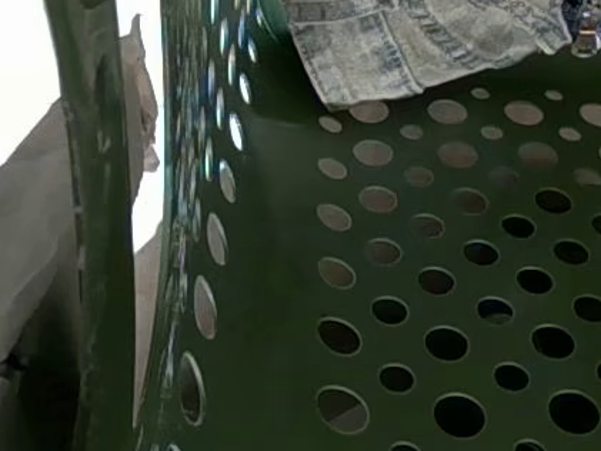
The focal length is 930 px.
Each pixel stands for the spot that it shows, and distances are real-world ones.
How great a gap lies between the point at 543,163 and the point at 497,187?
2.5 centimetres

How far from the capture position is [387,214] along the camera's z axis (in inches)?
12.85

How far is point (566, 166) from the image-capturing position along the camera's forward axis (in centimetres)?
34.9

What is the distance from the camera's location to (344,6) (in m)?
0.35

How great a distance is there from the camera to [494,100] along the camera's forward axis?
1.213ft

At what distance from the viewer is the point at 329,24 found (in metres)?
0.35

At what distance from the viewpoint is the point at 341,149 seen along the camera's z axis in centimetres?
35.7

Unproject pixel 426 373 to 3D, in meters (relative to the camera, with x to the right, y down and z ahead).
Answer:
(0.036, 0.042, 0.269)

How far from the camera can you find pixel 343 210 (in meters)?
0.33

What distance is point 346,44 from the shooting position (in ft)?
1.16

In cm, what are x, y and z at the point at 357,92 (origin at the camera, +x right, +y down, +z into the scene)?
(2.2, -5.2, 35.7)

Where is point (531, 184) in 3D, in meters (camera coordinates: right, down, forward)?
(0.087, -0.015, 0.343)

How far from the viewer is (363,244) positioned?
312mm
